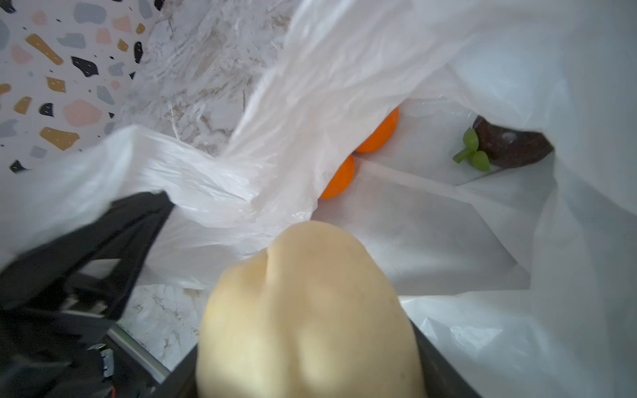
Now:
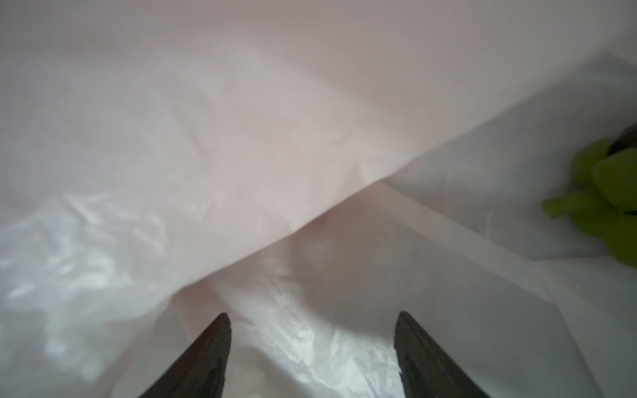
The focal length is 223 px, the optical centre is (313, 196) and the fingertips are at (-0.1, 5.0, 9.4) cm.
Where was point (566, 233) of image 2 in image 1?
[468, 170]
